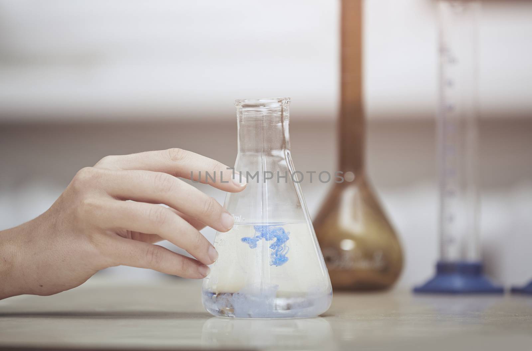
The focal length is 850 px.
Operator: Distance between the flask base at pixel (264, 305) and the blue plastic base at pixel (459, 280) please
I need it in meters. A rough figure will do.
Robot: 0.29 m
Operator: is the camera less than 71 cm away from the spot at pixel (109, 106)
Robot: no
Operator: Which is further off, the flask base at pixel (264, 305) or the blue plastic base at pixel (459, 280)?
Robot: the blue plastic base
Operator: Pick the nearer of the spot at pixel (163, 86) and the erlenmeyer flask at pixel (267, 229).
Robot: the erlenmeyer flask at pixel (267, 229)
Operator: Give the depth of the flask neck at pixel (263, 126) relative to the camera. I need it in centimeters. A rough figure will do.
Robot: 55 cm
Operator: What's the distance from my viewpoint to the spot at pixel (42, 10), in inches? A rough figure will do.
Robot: 40 in
